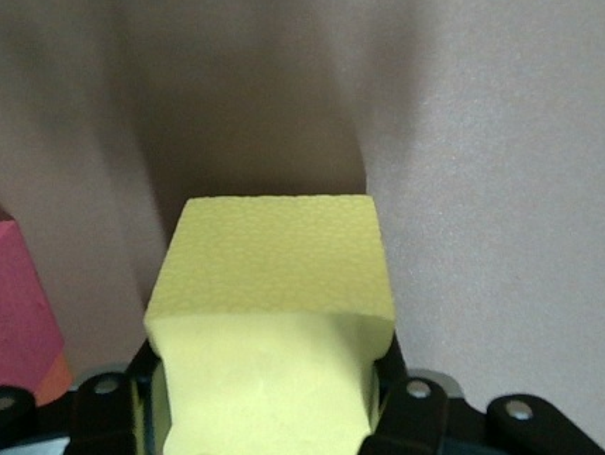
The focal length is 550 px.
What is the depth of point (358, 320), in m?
0.12
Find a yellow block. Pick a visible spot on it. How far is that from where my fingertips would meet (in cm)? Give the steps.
Where the fingertips would meet: at (276, 357), depth ≈ 16.4 cm
Yellow block: at (270, 317), depth ≈ 12.4 cm
Ahead = object depth - fingertip depth = 12.4 - 16.4 = -4.0 cm
Right of the fingertips ≈ 0.1 cm
Down from the fingertips ≈ -2.4 cm
Straight-line distance = √(ahead² + right² + down²) = √((-4.0)² + 0.1² + (-2.4)²) = 4.7 cm
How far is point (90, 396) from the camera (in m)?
0.11
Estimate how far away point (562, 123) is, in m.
0.17
